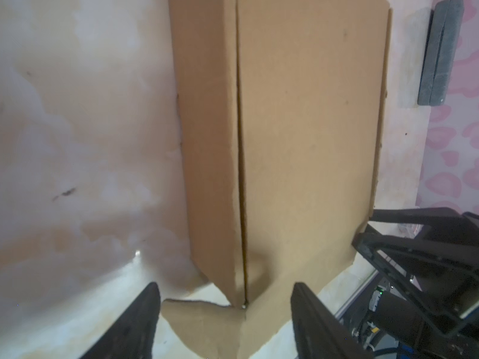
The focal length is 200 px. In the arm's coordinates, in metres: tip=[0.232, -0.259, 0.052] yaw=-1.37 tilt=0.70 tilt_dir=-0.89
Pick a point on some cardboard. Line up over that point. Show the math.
Cardboard: at (279, 64)
Where the gripper would land: (180, 253)
Gap right in the picture: about 0.026 m
Gap up in the picture: about 0.098 m
Picture right, in the arm's axes = (cos(yaw), sin(yaw)) = (cos(-1.37), sin(-1.37)) = (0.199, -0.980)
Picture up, in the arm's axes = (-sin(yaw), cos(yaw)) = (0.980, 0.199)
Move = gap right * picture right + gap up * picture up = 0.026 * (0.199, -0.980) + 0.098 * (0.980, 0.199) = (0.101, -0.006) m
New position = tip + move = (0.232, -0.259) + (0.101, -0.006) = (0.333, -0.265) m
Distance to move = sqrt(0.101^2 + (-0.006)^2) = 0.101 m
Already lined up (within 0.02 m)? 0.101 >= 0.02, so no
